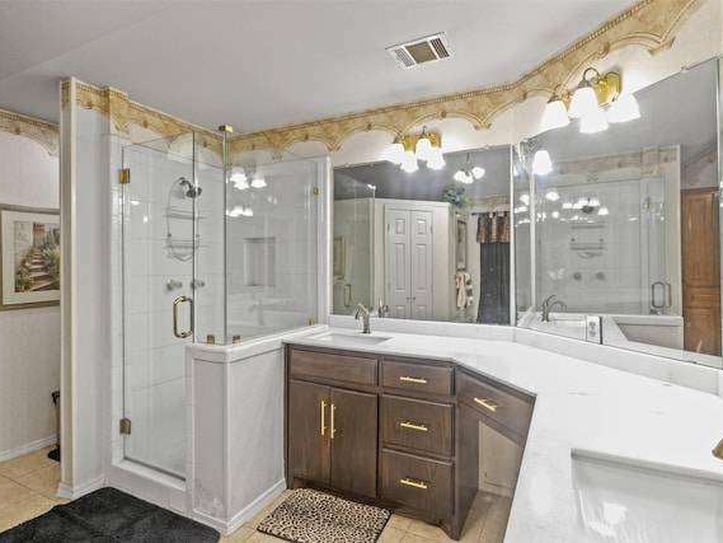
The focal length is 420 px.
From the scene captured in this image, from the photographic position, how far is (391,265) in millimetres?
2822

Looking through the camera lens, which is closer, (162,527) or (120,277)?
(162,527)

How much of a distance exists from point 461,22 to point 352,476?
2.34 metres

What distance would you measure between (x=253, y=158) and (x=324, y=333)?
1.23 metres

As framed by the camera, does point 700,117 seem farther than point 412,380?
No

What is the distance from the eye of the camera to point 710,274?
1.49 meters

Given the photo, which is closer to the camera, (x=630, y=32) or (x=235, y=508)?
(x=630, y=32)

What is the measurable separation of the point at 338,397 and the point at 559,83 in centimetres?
203

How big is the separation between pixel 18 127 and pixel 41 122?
16 cm

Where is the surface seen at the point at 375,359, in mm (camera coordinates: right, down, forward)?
(74, 475, 2254)

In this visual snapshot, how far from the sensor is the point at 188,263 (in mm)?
2690

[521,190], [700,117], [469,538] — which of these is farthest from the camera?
[521,190]

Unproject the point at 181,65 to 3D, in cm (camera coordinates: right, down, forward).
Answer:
(-98, -112, 224)

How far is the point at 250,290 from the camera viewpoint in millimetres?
2469

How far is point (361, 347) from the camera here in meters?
2.30

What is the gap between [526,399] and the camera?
150 cm

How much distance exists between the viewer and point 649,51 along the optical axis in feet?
5.60

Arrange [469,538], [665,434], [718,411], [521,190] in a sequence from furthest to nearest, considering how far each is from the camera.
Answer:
1. [521,190]
2. [469,538]
3. [718,411]
4. [665,434]

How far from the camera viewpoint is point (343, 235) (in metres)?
3.00

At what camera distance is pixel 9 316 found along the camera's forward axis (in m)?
2.85

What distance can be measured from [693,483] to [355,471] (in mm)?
1726

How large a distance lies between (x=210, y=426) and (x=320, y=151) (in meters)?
2.00

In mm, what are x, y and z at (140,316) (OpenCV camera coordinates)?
(-1432, 288, 2665)
